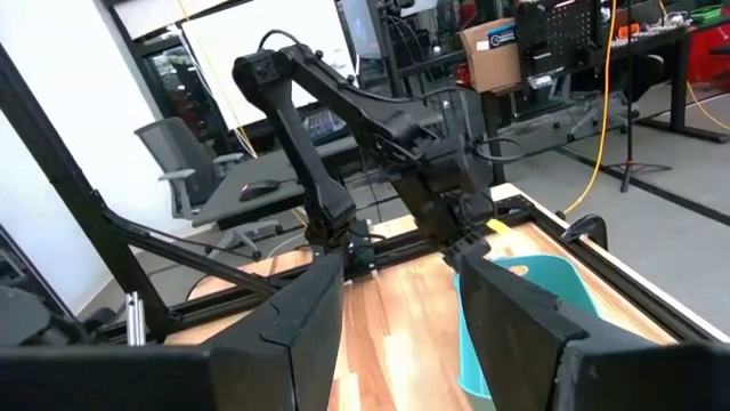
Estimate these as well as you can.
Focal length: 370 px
Estimate how far from the lens the spot at pixel (x=111, y=90) is. In camera coordinates, the spot at pixel (x=111, y=90) has a depth of 2.91 metres.
How far away does the spot at pixel (x=10, y=110) sit from the point where this was shot? Along the camera's viewing axis, the spot at pixel (x=10, y=110) is 0.52 metres out.
Tell me the distance between the camera and the spot at pixel (x=246, y=77). The range from the camera to the spot at pixel (x=246, y=77) is 0.56 metres.
